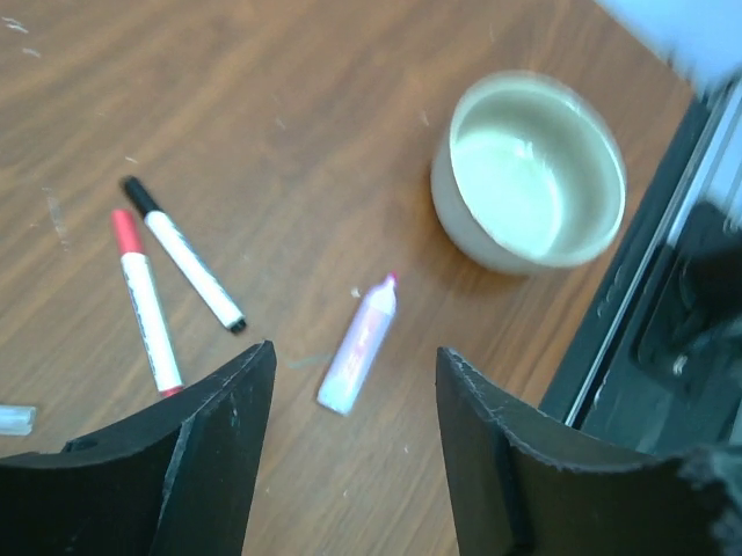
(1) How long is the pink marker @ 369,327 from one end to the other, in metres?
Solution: 0.104
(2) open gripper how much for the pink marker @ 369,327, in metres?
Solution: 0.023
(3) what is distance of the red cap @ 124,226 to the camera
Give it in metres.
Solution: 0.279
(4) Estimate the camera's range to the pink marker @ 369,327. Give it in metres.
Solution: 0.308
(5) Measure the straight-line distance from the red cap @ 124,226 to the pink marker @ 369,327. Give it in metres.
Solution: 0.168
